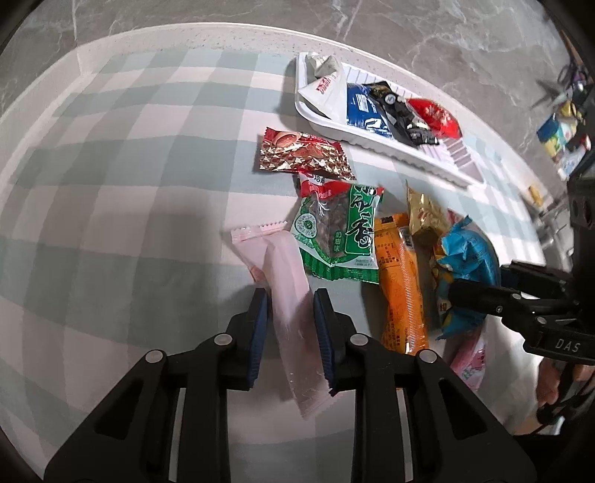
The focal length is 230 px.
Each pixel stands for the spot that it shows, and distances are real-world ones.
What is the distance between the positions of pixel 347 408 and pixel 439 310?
0.091 meters

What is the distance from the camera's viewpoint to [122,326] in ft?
0.316

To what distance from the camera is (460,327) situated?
11.7 centimetres

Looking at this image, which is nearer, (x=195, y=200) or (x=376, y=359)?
(x=376, y=359)

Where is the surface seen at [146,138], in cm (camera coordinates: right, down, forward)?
(-12.4, -8.6, 15.6)

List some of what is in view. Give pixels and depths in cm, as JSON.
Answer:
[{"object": "red-and-gold packet", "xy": [301, 154], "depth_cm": 16.4}, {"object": "pale pink packet", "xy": [286, 278], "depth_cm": 11.9}, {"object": "green packet", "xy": [340, 230], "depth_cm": 14.5}, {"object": "orange packet", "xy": [399, 282], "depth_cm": 12.7}, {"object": "checked tablecloth", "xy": [111, 167], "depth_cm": 13.6}]

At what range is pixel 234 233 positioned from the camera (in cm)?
13.6

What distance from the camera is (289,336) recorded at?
0.359 ft

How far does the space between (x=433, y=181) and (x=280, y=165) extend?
7.56 inches

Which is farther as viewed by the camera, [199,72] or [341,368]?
[199,72]

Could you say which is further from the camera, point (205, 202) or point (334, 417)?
point (205, 202)

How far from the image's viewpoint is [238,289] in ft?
0.412

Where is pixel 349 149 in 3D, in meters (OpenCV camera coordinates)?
(0.058, -0.088, 0.209)

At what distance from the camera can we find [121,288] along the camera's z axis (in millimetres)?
105

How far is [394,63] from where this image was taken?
0.900ft

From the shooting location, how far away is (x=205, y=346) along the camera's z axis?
0.238ft

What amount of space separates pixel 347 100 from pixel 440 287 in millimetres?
195

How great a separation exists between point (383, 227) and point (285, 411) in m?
0.135
